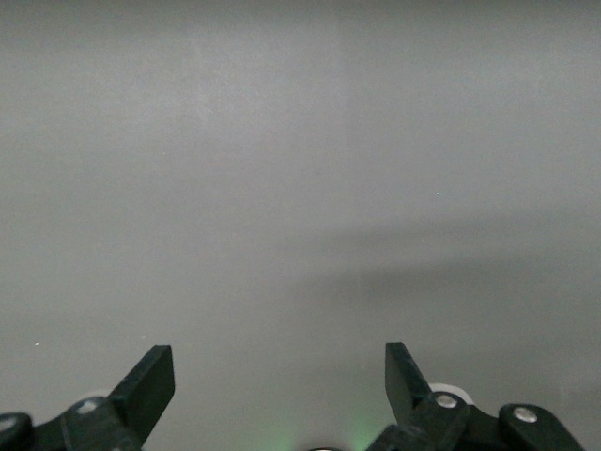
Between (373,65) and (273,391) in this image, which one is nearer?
(373,65)

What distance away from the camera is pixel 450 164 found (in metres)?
0.57

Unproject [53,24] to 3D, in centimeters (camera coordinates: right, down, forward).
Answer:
(-35.9, -29.4, 52.0)

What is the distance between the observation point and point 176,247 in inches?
23.34

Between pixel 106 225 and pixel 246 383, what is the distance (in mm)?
361

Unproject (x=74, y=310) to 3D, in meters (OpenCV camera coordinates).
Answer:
(-0.390, 0.138, 0.615)

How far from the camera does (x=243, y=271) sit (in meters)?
0.60

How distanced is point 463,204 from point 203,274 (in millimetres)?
438

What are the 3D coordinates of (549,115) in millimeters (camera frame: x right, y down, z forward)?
(377, -175, 552)

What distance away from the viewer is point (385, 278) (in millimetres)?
607

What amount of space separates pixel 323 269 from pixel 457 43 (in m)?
0.40

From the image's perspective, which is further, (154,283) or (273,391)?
(273,391)

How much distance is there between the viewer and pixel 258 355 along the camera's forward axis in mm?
636

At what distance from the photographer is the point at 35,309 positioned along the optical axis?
614 mm

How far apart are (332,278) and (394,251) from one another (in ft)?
0.36

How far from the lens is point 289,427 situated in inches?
26.34

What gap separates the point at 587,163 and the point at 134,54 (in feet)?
2.34

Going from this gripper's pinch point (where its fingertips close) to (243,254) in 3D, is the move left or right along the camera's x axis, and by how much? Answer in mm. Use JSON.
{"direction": "left", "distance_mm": 87}

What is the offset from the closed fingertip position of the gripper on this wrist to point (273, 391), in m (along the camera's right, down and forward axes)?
(-0.043, 0.229, 0.488)

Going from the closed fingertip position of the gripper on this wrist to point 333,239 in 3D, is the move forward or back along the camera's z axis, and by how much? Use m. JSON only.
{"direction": "forward", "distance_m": 0.427}

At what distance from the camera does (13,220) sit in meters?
0.58

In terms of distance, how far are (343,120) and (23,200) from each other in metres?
0.52

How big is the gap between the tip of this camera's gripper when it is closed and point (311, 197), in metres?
0.43

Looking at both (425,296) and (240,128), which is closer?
(240,128)

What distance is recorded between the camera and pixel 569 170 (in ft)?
1.87

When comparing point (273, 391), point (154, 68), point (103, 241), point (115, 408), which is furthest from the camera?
point (273, 391)

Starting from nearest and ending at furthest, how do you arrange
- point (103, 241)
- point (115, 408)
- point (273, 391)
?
point (115, 408) < point (103, 241) < point (273, 391)
